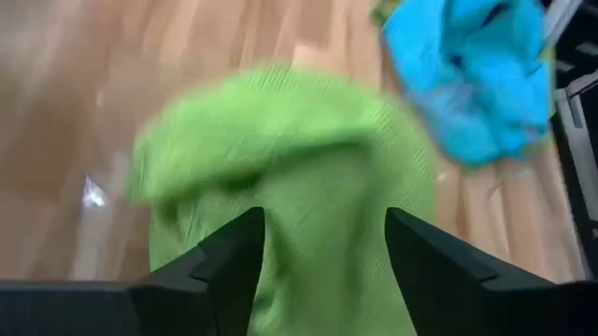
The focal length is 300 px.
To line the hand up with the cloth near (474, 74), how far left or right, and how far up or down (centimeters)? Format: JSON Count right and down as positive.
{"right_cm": 15.7, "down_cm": -4.4}
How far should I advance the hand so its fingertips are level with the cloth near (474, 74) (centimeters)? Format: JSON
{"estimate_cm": 21.0}
